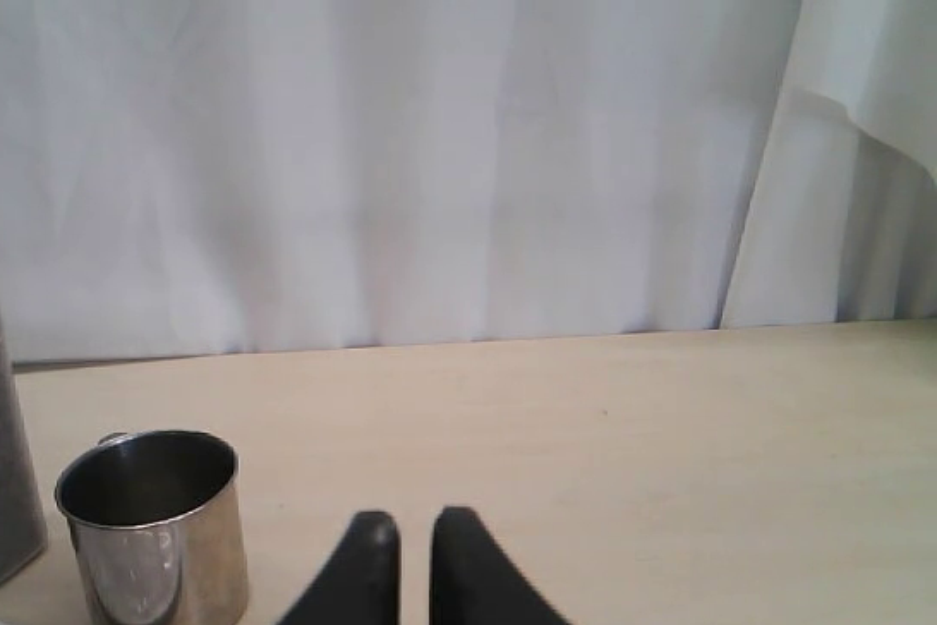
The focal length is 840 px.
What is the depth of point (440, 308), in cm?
71.8
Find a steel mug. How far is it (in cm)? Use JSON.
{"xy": [150, 505], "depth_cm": 44.2}
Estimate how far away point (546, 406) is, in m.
0.63
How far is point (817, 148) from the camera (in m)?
0.68
